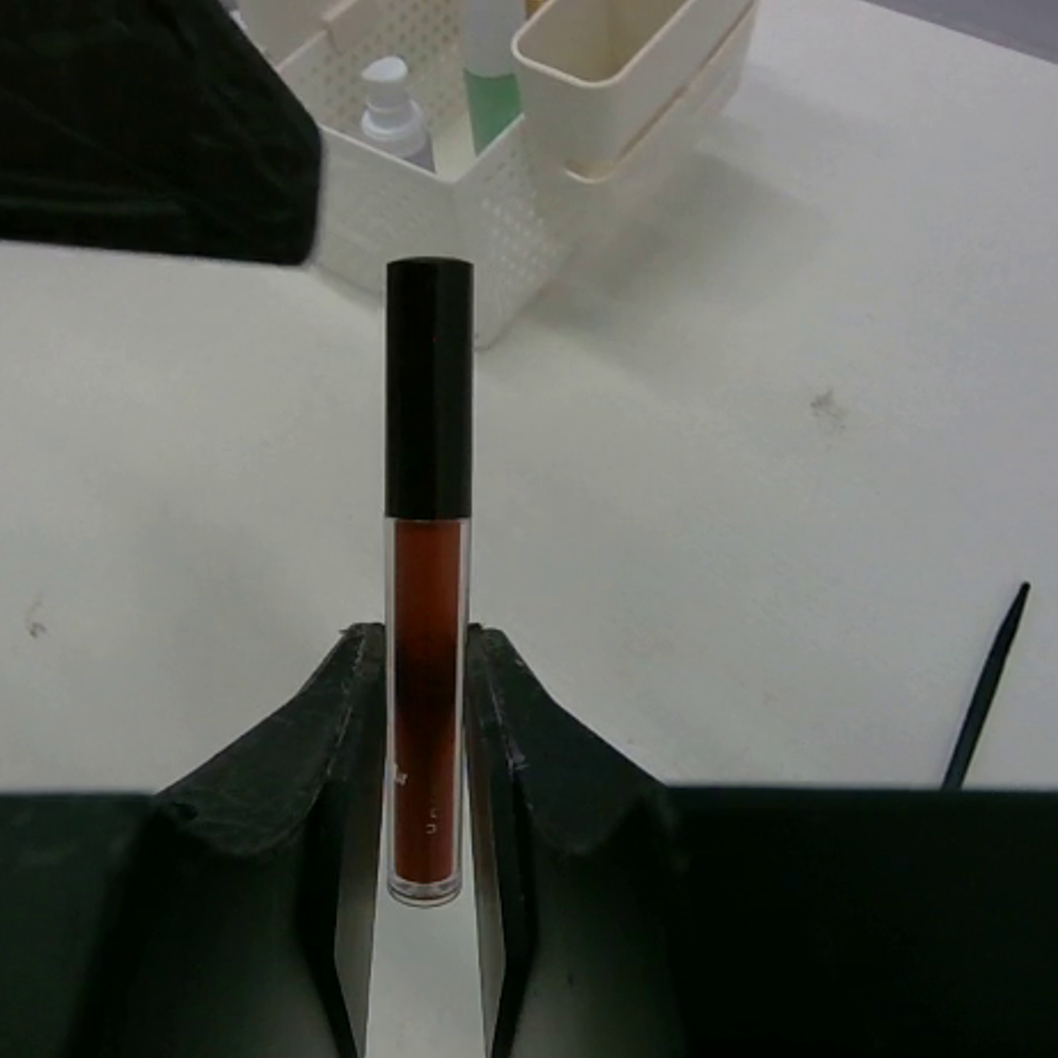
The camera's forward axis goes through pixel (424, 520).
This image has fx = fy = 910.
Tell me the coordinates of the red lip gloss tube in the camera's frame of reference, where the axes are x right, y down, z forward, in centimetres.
0.1, -0.3, 13.5
